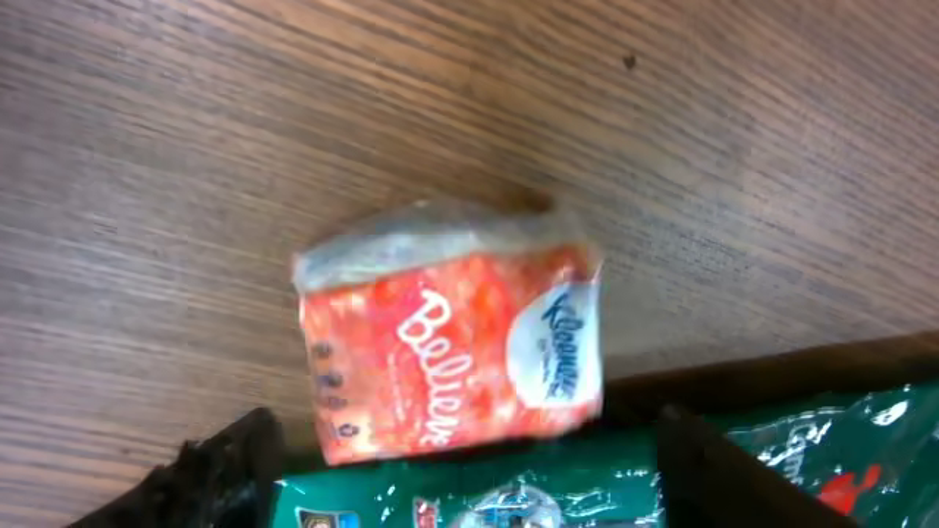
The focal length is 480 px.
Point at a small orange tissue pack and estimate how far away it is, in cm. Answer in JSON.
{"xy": [448, 360], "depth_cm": 10.9}
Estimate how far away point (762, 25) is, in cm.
11.4
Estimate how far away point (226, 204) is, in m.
0.115
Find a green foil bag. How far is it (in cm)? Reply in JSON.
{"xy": [866, 455], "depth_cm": 16.5}
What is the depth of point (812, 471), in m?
0.165
